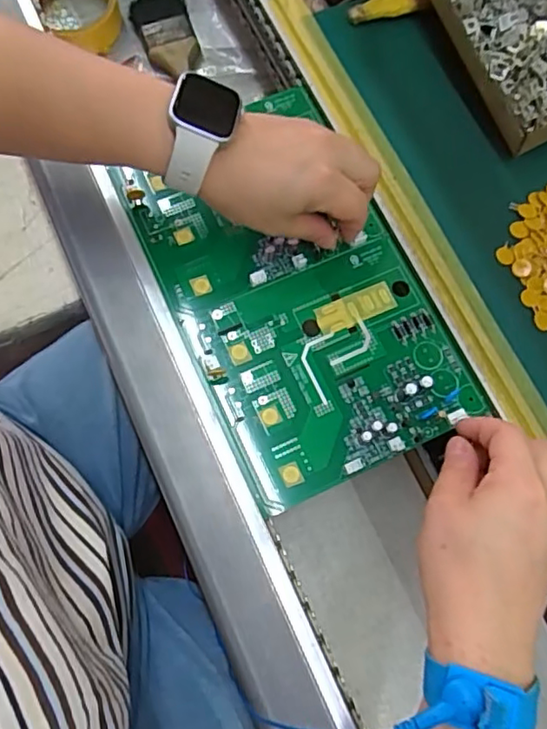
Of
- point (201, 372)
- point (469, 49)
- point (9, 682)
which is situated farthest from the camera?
point (469, 49)

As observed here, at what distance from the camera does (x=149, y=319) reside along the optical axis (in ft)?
1.234

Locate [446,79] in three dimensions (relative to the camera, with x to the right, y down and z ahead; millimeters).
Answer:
(132, -218, 447)

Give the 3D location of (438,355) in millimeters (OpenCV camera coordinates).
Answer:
(111, -6, 390)

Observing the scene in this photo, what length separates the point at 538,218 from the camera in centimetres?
41.2

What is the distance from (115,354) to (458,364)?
0.225 meters

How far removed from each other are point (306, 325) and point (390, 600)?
22.3 cm

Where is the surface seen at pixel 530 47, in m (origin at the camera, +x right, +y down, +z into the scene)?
(0.182, -0.224, 0.413)

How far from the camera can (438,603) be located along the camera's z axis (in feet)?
0.880

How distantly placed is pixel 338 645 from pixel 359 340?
0.747 ft

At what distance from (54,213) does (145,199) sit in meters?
0.062

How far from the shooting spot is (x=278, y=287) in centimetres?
40.0

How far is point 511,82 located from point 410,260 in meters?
0.145

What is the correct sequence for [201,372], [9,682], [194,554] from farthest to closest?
1. [201,372]
2. [194,554]
3. [9,682]

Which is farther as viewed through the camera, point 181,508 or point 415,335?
point 415,335

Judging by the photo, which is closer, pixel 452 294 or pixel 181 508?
pixel 181 508

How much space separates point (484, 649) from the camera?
0.252 meters

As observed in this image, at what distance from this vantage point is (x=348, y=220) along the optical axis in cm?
35.9

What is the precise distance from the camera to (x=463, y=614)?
0.851 feet

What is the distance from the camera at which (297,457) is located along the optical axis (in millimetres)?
367

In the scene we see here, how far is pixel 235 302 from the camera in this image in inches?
15.57

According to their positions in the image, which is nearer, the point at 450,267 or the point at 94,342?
the point at 450,267

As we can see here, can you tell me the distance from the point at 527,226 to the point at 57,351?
426 millimetres
